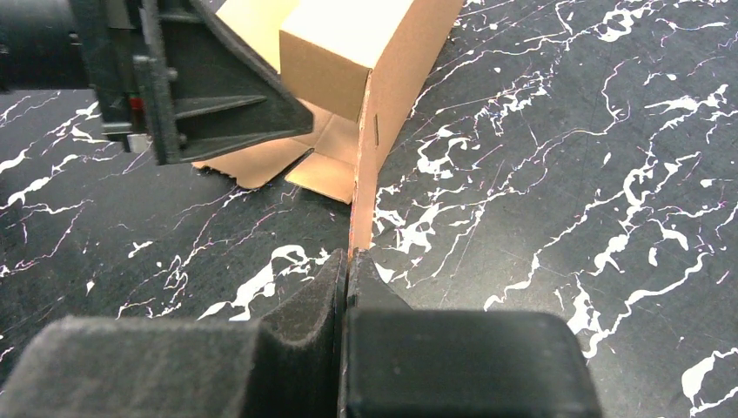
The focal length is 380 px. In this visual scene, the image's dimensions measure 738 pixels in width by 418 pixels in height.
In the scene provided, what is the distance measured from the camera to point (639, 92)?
0.271m

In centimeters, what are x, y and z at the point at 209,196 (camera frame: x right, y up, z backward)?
(-10.8, 1.1, -25.2)

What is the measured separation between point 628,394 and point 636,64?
0.772ft

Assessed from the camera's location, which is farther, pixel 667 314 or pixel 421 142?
pixel 421 142

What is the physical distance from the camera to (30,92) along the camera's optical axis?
12.05 inches

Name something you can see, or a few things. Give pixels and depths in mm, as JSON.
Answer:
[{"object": "paper box", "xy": [409, 52], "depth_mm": 214}]

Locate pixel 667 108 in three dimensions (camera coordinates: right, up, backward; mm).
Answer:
(211, 74, -264)

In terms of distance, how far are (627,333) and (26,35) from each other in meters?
0.304

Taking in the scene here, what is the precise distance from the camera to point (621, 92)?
272 millimetres

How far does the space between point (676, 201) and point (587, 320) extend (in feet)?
0.331

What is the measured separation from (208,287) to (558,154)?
0.240 m

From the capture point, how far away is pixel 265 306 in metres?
0.218

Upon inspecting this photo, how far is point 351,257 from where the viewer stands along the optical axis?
131 millimetres

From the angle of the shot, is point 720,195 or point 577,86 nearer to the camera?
point 720,195

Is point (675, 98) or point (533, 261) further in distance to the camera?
point (675, 98)

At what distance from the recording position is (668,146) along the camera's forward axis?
9.84 inches

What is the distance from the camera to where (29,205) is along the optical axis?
0.845ft

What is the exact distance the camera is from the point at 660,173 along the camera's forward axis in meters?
0.241
